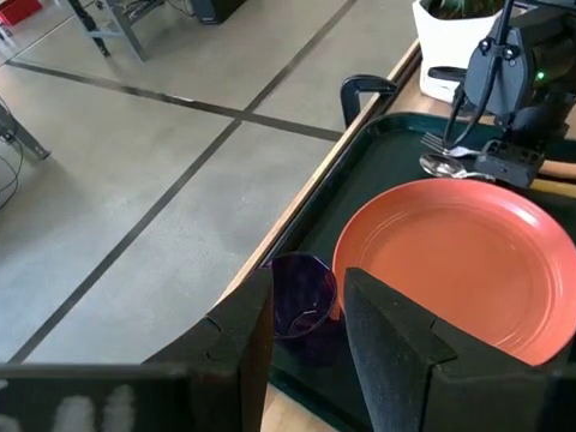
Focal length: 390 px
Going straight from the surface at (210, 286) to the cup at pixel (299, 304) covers 122 cm.
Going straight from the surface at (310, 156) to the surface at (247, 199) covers 38 cm.
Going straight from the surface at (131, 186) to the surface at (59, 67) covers 231 cm.
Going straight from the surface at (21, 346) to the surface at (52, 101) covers 231 cm.
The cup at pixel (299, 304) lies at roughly 44 cm from the camera.
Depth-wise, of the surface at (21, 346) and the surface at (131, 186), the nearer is the surface at (21, 346).
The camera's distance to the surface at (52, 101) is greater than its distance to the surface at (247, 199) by 133 cm.
